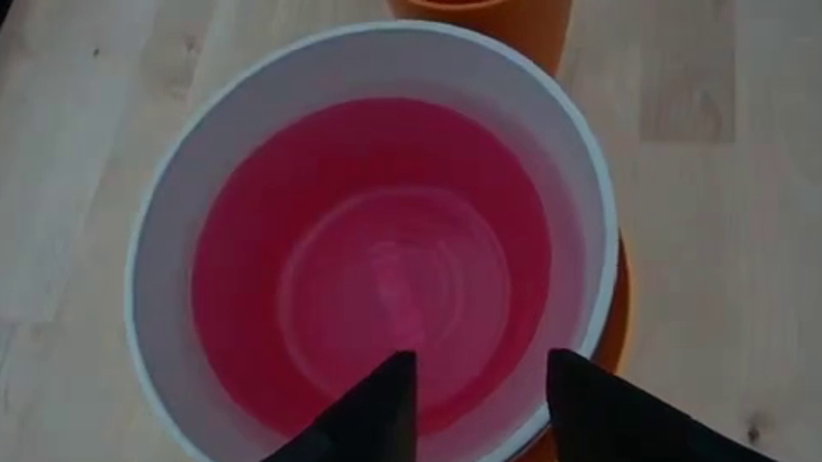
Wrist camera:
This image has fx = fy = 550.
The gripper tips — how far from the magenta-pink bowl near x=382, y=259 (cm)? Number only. 11.5
